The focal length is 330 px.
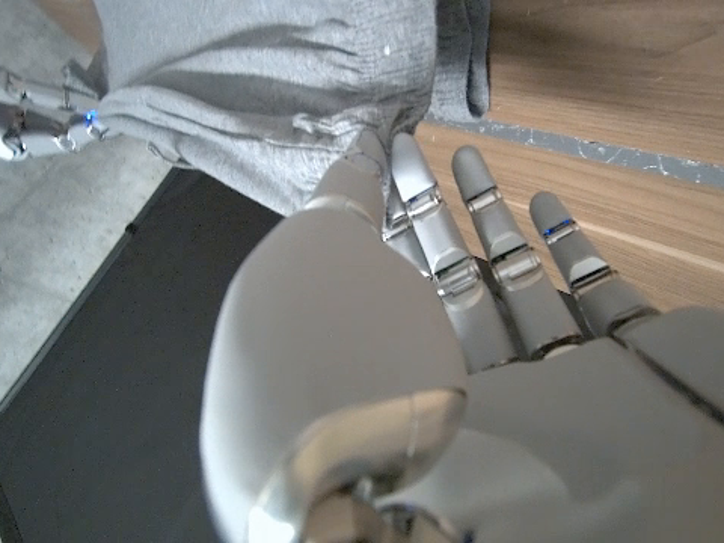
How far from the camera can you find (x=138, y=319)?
79.8 centimetres

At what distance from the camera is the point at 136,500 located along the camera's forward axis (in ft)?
1.980

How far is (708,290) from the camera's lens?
290mm

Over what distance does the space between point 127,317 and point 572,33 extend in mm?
927

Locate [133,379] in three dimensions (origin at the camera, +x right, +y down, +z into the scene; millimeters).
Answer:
(-456, 202, 727)

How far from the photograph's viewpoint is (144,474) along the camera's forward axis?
2.033 ft

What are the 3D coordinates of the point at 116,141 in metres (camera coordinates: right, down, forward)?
(-0.618, -0.304, 0.951)

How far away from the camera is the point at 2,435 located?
84.0 cm

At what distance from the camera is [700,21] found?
0.514ft

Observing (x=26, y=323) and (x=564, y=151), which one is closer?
(x=564, y=151)

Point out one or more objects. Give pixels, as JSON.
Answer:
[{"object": "shorts", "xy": [279, 122]}]

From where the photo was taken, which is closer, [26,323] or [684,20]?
[684,20]

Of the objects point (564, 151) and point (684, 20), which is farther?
point (564, 151)

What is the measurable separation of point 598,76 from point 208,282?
2.386ft

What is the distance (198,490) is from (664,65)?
0.723 meters

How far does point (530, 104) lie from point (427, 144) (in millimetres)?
133

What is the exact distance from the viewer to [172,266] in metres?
0.820

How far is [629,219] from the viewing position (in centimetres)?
28.3
